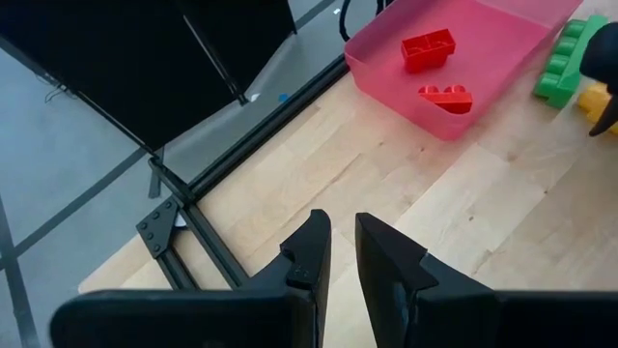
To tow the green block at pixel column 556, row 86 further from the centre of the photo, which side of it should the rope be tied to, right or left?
right
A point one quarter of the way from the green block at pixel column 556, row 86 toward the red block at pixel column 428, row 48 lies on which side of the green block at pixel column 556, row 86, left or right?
left
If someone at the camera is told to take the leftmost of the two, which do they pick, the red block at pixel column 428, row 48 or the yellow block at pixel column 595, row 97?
the red block
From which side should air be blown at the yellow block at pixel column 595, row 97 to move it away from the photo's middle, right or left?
left
